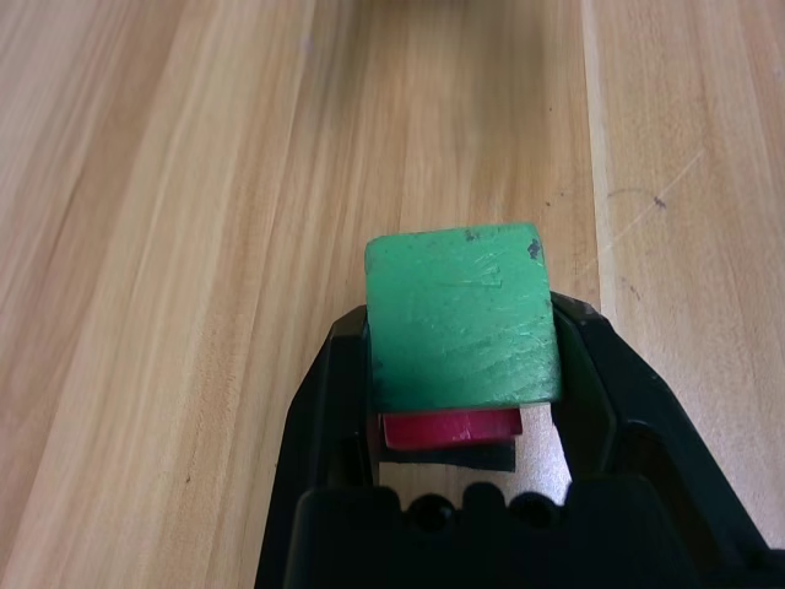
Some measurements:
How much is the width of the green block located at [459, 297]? 42 millimetres
